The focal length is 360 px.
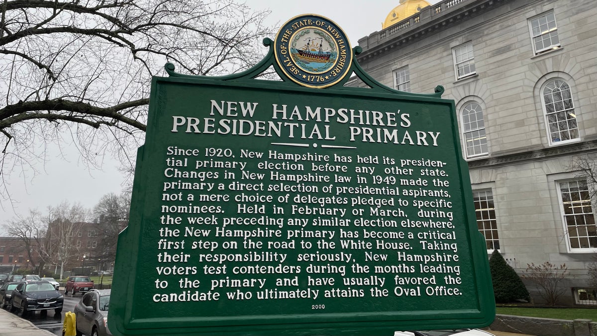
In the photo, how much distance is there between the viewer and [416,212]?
10.2ft

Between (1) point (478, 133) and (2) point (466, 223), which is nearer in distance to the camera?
(2) point (466, 223)

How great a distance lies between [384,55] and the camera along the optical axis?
23.2m

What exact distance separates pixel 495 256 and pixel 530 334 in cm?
635

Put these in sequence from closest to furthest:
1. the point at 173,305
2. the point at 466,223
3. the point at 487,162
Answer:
1. the point at 173,305
2. the point at 466,223
3. the point at 487,162

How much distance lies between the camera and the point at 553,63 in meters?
16.9

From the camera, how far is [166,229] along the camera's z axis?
8.80 feet

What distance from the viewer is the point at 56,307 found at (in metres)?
17.7

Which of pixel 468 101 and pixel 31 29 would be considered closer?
pixel 31 29

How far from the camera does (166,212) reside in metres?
2.73

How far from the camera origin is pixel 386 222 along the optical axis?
3.01 m

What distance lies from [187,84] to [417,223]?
7.62 feet

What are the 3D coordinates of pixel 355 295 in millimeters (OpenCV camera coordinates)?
(434, 961, 2717)

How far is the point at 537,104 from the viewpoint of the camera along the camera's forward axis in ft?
56.6

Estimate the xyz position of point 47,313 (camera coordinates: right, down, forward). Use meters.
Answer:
(-13.00, 7.51, 18.61)

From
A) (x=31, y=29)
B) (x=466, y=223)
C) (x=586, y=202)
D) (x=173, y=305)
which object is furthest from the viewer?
(x=586, y=202)

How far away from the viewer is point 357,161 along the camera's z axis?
3193 millimetres

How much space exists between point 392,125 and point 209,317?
2274mm

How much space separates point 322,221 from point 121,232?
1.53m

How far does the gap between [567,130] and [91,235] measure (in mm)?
76356

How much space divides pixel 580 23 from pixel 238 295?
20620 mm

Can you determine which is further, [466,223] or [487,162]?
[487,162]

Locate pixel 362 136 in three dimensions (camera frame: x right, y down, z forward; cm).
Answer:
(59, -29, 330)
